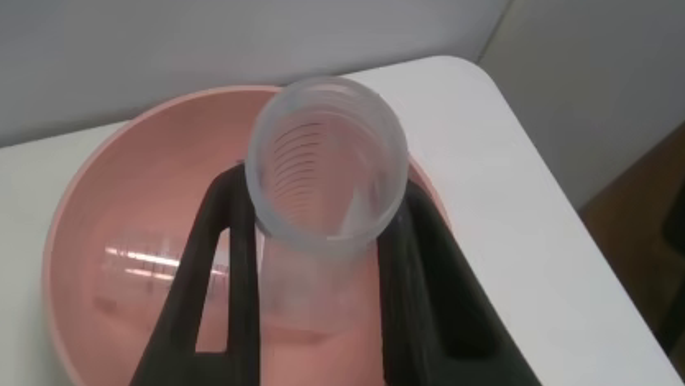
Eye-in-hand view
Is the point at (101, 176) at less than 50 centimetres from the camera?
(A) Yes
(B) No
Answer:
A
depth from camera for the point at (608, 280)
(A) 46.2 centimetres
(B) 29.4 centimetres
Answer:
B
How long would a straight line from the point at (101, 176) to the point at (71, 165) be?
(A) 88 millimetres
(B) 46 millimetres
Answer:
A
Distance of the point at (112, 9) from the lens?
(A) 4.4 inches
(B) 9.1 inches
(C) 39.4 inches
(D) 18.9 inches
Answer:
B
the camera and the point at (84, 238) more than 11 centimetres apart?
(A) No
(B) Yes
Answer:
B
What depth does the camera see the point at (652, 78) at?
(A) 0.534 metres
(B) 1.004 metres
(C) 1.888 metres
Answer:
A
